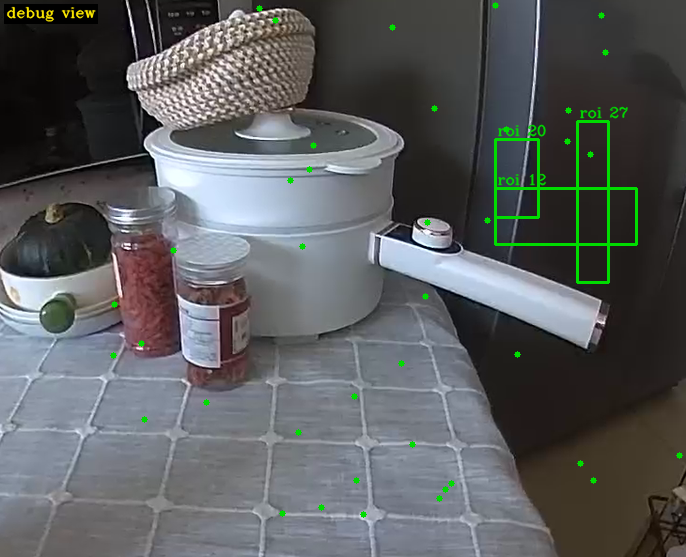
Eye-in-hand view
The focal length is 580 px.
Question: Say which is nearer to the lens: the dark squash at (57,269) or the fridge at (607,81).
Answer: the dark squash

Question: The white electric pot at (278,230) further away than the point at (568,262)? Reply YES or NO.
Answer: NO

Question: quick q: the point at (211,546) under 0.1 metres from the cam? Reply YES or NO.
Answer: NO

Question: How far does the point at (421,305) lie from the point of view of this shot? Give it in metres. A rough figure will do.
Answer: approx. 0.62 metres

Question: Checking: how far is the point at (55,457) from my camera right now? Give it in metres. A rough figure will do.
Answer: approx. 0.38 metres

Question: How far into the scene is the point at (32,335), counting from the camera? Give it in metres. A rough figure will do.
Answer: approx. 0.51 metres

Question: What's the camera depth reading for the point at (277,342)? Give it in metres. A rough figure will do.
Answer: approx. 0.53 metres

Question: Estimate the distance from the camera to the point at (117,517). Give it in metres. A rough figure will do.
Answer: approx. 0.34 metres

